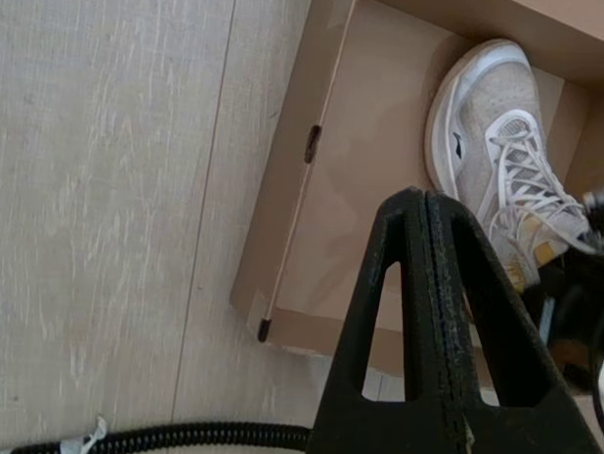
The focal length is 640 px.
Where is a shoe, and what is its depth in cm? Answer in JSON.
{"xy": [491, 170], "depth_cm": 58.9}
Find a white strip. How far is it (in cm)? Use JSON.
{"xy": [74, 447], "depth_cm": 53.9}
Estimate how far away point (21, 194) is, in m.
0.51
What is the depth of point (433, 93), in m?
0.62
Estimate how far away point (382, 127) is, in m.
0.61
